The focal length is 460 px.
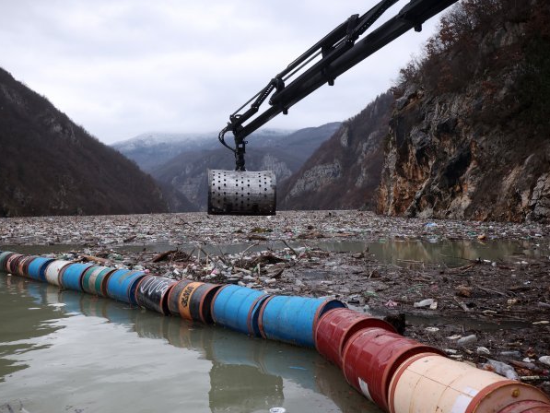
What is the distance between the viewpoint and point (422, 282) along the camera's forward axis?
5.33m

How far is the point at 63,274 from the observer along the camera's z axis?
579 centimetres

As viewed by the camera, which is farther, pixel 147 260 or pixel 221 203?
pixel 221 203

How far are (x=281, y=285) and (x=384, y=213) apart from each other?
923 inches

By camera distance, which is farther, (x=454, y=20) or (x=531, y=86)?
(x=454, y=20)

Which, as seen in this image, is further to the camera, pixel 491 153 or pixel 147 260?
pixel 491 153

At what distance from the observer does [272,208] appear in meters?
13.4

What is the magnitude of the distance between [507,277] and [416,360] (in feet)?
12.8

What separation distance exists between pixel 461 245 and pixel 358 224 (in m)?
7.52

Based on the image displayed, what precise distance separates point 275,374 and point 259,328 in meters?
0.74

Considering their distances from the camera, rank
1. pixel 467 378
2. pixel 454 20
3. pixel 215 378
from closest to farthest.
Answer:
pixel 467 378 < pixel 215 378 < pixel 454 20

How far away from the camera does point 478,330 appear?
11.5 ft

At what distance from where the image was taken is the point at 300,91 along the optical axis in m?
8.23

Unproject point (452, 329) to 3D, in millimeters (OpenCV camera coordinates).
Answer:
(1350, 936, 3530)

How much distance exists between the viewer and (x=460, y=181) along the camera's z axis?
747 inches

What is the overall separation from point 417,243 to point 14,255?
7677 mm

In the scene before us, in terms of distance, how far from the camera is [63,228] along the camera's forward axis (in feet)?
56.4

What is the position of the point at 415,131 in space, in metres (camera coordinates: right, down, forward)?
(7.22, -3.88, 23.79)

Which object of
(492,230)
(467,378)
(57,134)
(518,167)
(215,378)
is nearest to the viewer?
(467,378)

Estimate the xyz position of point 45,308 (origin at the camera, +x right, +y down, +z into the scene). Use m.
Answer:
(-2.36, 1.05, 4.62)

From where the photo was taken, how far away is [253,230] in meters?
12.8

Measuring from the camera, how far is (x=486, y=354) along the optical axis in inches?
116

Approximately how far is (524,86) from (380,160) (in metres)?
58.8
